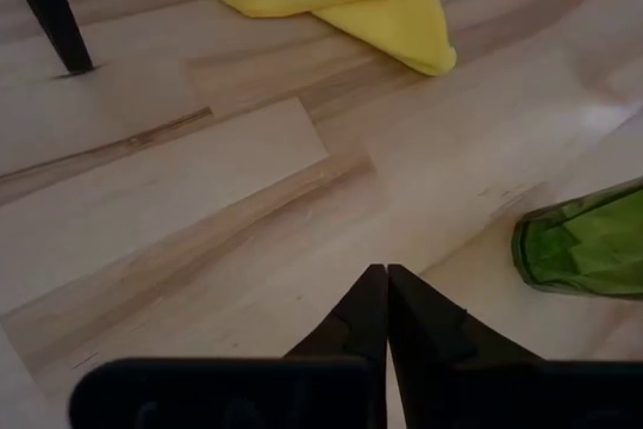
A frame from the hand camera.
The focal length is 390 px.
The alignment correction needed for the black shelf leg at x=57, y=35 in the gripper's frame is 134 millimetres to the left and 73 millimetres up.
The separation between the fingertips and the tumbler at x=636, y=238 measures 171 millimetres.
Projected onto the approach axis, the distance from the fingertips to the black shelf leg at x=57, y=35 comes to 79 millimetres.
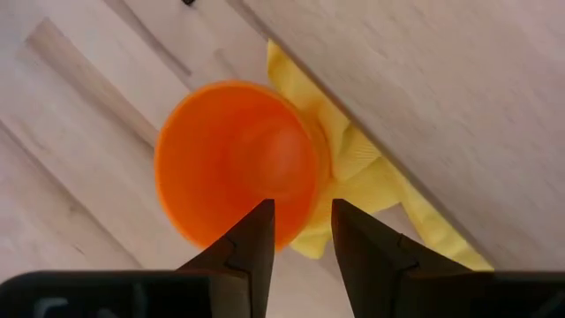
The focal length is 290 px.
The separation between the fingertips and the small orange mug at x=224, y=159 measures 96 millimetres.
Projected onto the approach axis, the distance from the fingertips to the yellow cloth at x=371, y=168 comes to 86 millimetres.
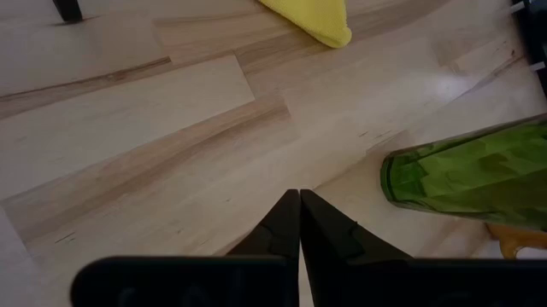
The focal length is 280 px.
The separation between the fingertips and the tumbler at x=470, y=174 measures 169 millimetres.
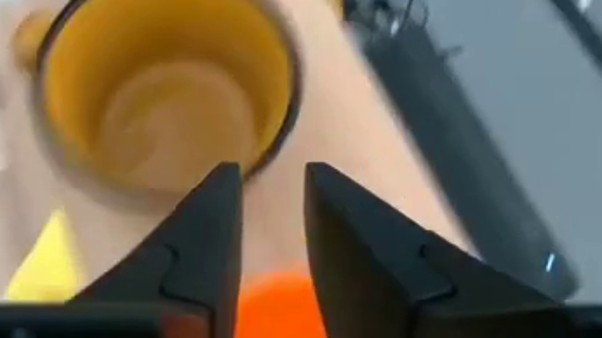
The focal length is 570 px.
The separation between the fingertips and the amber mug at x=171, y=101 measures 177 millimetres.
